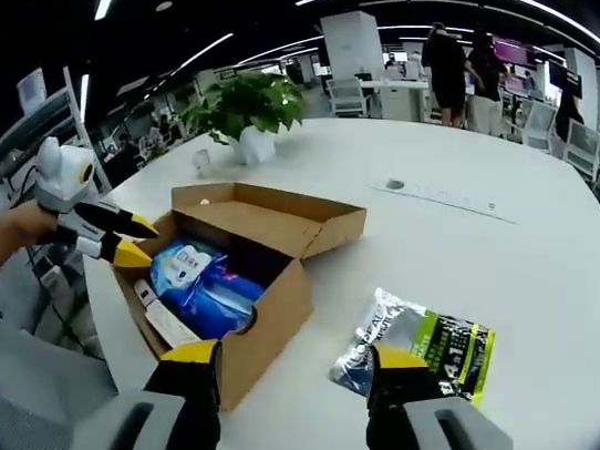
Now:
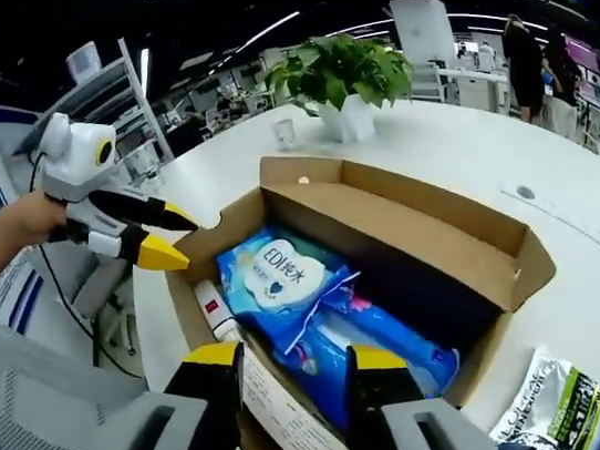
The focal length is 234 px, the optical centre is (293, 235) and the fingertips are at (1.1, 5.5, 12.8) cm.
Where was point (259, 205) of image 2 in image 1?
[172, 223]
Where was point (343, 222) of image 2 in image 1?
[218, 227]
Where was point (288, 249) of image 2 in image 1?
[191, 250]
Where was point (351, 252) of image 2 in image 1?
[223, 244]
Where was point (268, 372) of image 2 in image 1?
[173, 316]
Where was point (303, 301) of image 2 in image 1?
[196, 278]
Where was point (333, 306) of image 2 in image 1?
[210, 276]
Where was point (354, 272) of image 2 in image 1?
[223, 255]
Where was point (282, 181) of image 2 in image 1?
[188, 204]
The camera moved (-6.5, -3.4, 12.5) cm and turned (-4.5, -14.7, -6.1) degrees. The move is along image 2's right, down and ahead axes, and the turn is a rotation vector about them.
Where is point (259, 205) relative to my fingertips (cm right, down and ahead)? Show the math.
Match in image 1: (172, 223)
Lens distortion: too large to triangulate
Depth by eye ≈ 30.2 cm
Right of the camera = (x − centre x) × depth / focal length = (259 − 293) × 30.2 / 234 = -4.4 cm
Down from the camera = (y − centre y) × depth / focal length = (205 − 235) × 30.2 / 234 = -3.9 cm
Offset = (right, down, depth) − fingertips = (-4.4, -3.9, 30.2) − (1.1, 5.5, 12.8) = (-5.5, -9.4, 17.4) cm
Between the fingers? no
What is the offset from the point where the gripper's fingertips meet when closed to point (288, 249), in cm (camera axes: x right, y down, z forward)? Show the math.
Match in image 1: (191, 250)
Lens distortion: too large to triangulate
Depth by eye ≈ 26.8 cm
Right of the camera = (x − centre x) × depth / focal length = (288 − 293) × 26.8 / 234 = -0.6 cm
Down from the camera = (y − centre y) × depth / focal length = (249 − 235) × 26.8 / 234 = 1.6 cm
Offset = (right, down, depth) − fingertips = (-0.6, 1.6, 26.8) − (1.1, 5.5, 12.8) = (-1.7, -3.9, 14.0) cm
Between the fingers? no
